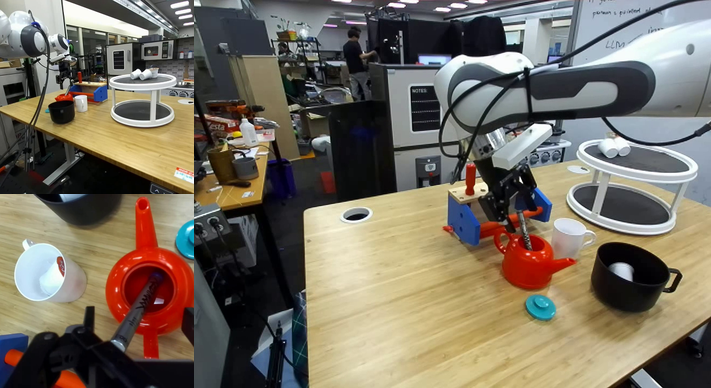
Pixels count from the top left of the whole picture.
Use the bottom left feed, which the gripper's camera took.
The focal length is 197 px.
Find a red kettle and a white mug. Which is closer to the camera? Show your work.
Red kettle: at (186, 282), depth: about 19.9 cm
White mug: at (72, 284), depth: about 26.1 cm
Comparison: 19.9 < 26.1
Closer: red kettle
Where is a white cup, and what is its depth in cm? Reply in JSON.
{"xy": [51, 280], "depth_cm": 27.2}
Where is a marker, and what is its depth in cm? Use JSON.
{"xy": [136, 313], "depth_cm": 18.0}
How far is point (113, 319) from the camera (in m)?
0.29
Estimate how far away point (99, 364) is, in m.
0.09
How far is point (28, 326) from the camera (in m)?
0.33
